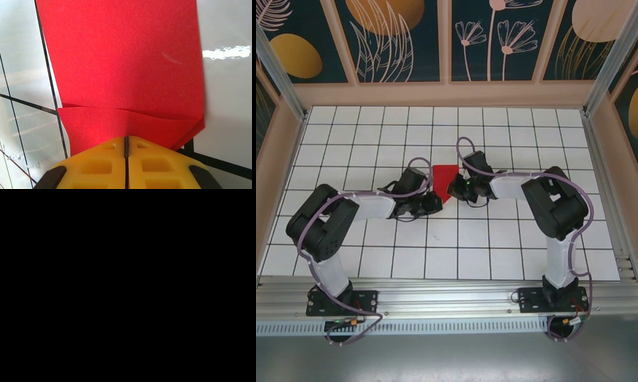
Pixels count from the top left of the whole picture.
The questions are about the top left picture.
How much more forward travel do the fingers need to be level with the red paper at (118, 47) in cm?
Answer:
Approximately 1.4 centimeters.
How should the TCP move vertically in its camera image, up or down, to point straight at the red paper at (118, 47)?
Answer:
Up.
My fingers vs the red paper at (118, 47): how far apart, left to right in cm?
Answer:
Left 0.4 centimeters.
